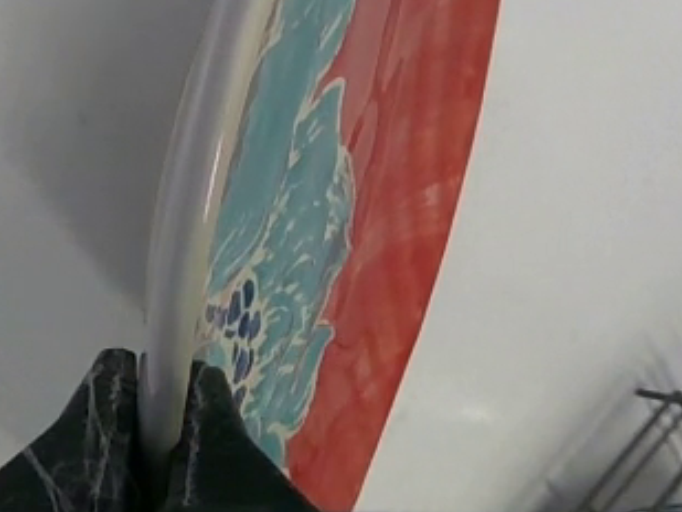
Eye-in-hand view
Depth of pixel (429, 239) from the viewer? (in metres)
0.285 m.
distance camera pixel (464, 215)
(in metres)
0.308 m.
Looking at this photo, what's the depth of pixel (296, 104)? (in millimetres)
166 mm.
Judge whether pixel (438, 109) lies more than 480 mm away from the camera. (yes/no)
No.
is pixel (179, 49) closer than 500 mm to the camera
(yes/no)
Yes.
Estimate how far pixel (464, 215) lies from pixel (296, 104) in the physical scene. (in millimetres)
150 mm.
